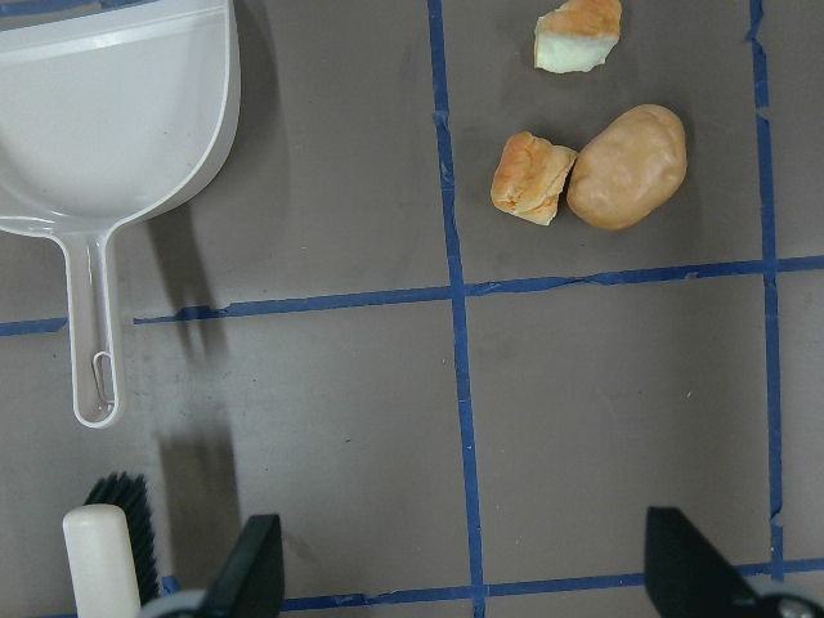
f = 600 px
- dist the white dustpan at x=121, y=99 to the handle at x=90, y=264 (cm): 13.8
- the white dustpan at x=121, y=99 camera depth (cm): 44.5
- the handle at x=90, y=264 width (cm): 3.0
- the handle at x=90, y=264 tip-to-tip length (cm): 12.7
